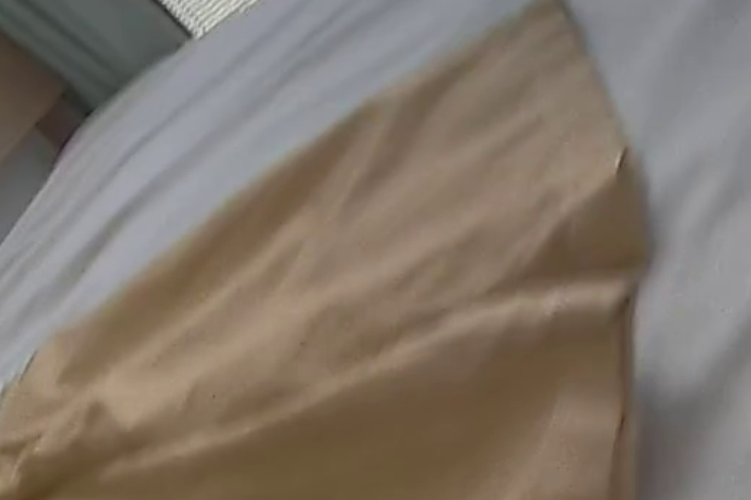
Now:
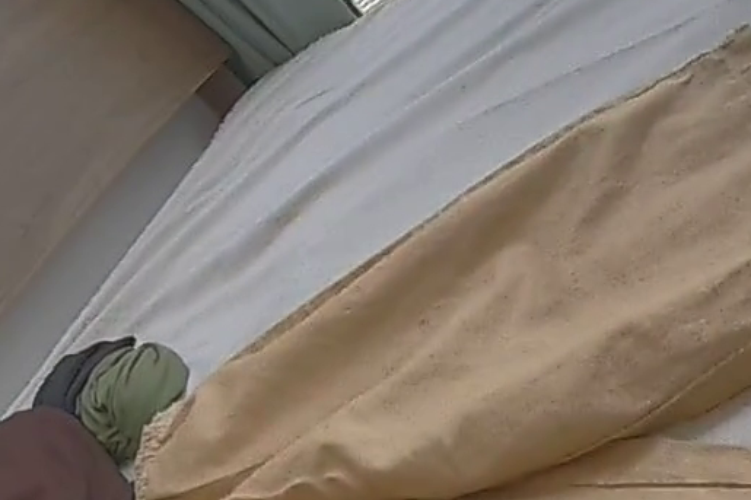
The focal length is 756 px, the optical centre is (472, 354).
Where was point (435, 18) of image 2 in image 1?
[252, 37]
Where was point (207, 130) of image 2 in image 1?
[46, 164]
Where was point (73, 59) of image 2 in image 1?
out of view
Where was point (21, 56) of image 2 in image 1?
out of view
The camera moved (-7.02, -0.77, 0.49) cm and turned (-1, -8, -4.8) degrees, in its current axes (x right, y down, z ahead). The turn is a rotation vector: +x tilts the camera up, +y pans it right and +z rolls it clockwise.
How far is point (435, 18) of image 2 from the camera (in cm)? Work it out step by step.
Same point in image 1: (252, 37)
Lens distortion: too large to triangulate
Depth ≈ 91.3 cm
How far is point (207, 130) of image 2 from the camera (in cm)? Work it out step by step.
Same point in image 1: (46, 164)
Lens distortion: too large to triangulate
Depth ≈ 139.2 cm
